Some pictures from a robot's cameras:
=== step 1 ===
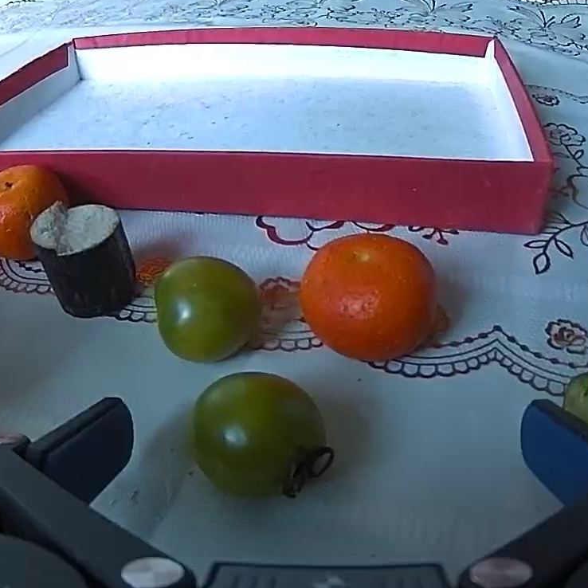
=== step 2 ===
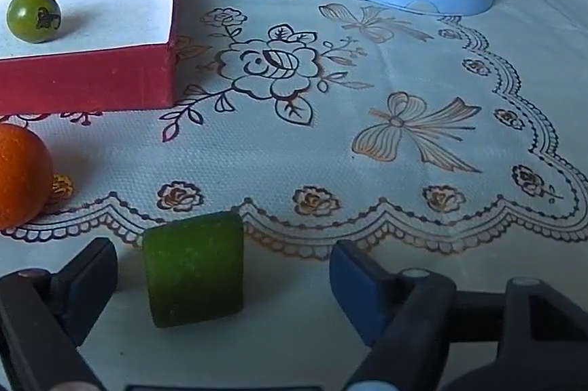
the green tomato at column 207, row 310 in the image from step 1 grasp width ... 3cm
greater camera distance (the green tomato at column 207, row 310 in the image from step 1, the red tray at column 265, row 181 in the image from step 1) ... the red tray
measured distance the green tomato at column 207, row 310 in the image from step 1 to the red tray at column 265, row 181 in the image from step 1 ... 8cm
